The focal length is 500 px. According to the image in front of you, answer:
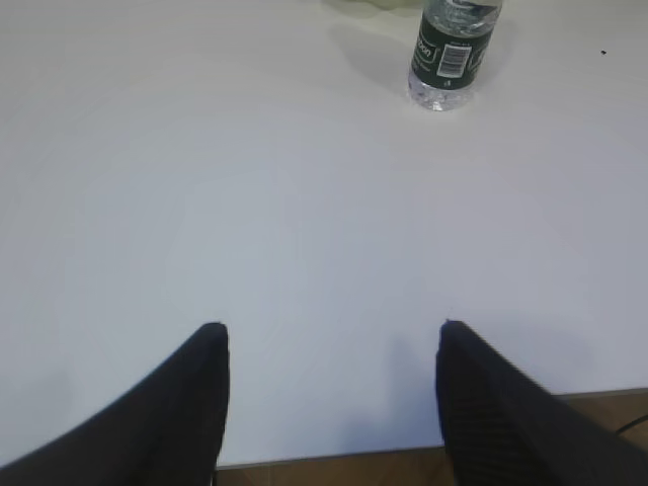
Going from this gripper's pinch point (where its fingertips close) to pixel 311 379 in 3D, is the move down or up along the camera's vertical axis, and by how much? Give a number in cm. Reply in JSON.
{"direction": "down", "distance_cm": 6.7}

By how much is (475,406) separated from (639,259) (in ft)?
1.17

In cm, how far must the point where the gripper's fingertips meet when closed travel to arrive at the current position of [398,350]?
22.7

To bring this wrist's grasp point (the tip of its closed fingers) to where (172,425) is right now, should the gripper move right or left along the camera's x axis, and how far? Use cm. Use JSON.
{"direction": "left", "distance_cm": 2.7}

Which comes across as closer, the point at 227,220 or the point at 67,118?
the point at 227,220

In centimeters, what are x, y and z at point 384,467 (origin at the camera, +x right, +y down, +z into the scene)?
(3.6, 14.5, 30.2)

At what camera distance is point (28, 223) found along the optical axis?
1.244 ft

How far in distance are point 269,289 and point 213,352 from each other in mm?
254

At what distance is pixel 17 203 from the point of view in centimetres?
38.8

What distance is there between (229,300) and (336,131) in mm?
179

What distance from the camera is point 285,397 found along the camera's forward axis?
0.32m

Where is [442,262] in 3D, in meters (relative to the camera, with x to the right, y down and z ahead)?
(0.089, 0.027, 0.372)

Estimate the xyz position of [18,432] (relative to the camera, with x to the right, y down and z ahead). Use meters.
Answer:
(-0.185, 0.125, 0.303)

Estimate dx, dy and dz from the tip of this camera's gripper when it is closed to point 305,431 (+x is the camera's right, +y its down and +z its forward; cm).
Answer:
(-1.4, 9.5, 18.8)

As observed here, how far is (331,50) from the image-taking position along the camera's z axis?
1.620 feet

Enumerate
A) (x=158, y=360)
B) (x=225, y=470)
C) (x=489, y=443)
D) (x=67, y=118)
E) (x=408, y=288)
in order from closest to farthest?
(x=489, y=443), (x=225, y=470), (x=158, y=360), (x=408, y=288), (x=67, y=118)

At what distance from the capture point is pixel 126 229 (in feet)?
1.24

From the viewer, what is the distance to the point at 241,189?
0.40 meters

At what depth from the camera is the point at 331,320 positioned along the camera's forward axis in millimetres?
346

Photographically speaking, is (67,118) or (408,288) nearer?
(408,288)

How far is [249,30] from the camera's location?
50.3 centimetres

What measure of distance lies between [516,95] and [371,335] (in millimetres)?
278

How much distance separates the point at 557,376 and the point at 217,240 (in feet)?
0.84

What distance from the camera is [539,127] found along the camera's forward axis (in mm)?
449

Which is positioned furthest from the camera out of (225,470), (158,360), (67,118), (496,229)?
(67,118)

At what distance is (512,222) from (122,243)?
0.30m

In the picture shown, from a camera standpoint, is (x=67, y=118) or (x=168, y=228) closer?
(x=168, y=228)
